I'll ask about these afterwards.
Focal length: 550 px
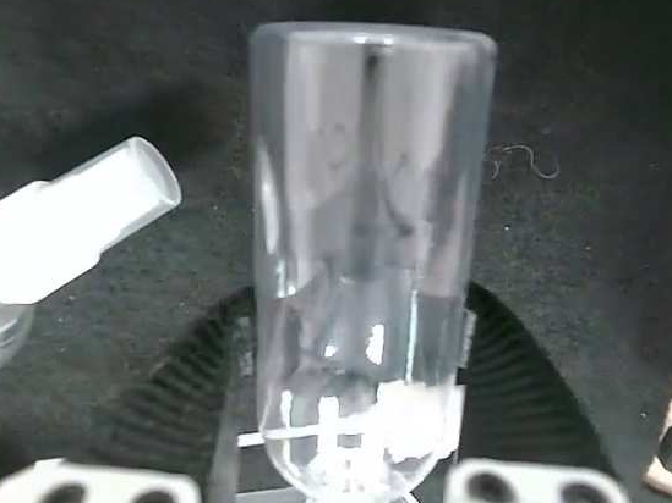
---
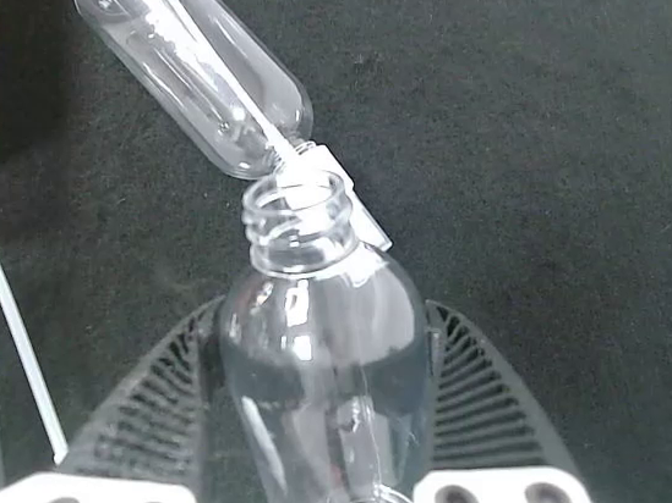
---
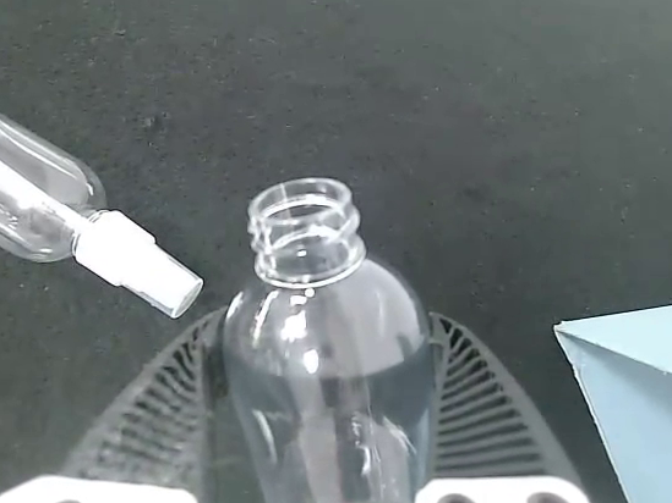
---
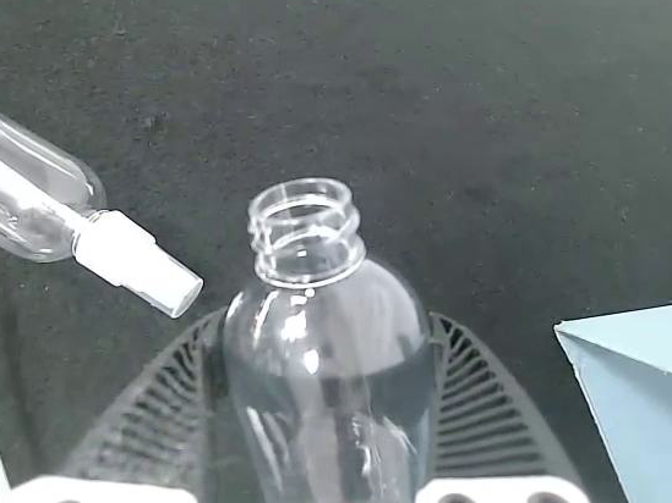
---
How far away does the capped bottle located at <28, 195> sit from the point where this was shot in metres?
0.198 meters
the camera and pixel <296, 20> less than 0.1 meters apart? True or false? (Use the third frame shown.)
false
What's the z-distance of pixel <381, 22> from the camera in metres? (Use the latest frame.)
0.279 meters
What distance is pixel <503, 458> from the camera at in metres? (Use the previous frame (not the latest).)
0.095 meters
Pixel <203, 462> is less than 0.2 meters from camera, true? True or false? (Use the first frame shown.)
true
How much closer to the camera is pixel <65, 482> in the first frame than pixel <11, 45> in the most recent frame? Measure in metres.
0.176 meters
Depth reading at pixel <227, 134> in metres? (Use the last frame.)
0.243 meters
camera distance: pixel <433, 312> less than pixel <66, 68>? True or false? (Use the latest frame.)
true
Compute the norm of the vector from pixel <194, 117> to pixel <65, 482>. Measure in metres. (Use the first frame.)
0.081 meters
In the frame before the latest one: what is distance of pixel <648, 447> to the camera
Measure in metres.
0.193 meters
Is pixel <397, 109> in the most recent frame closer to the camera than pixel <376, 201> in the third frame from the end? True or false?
false
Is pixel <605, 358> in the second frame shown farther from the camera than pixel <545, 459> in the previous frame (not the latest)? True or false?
true
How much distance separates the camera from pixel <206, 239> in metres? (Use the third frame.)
0.221 meters
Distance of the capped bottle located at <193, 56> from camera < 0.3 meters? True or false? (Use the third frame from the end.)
true
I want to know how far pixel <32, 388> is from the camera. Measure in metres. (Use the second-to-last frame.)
0.192 meters
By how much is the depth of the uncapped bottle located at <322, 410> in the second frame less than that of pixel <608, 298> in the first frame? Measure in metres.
0.044 meters
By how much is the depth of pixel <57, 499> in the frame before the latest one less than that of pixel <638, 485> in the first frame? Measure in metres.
0.116 meters
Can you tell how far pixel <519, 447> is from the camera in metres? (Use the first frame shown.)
0.086 meters
